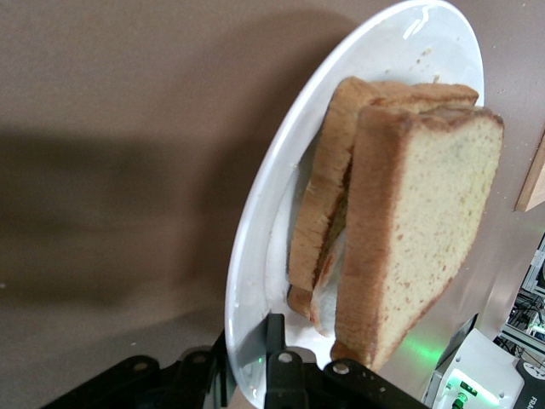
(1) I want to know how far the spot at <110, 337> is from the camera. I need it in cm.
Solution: about 12.2 centimetres
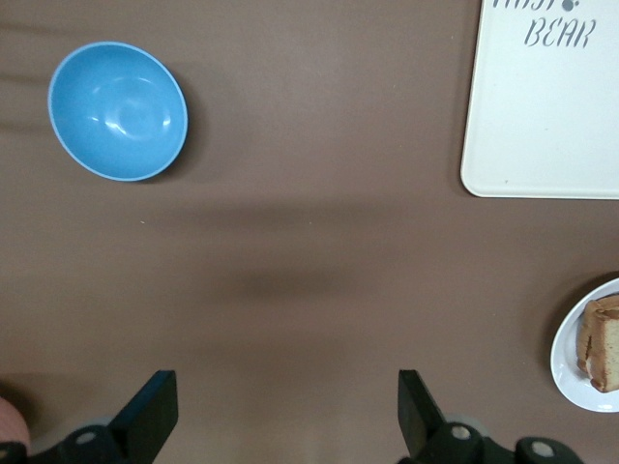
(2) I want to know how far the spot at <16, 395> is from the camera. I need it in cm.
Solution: about 50.5 centimetres
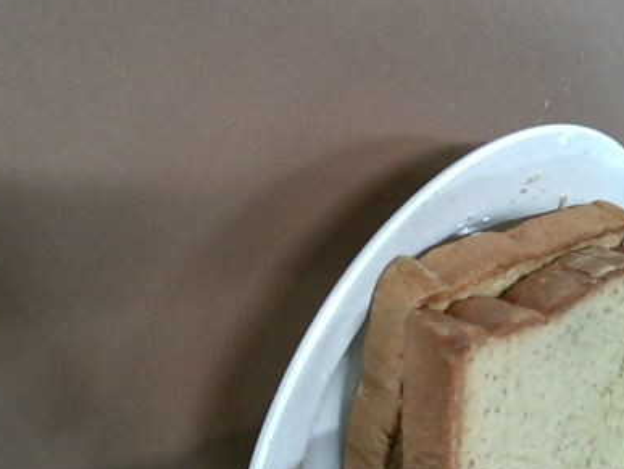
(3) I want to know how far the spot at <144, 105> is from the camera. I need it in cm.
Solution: about 14.4 centimetres
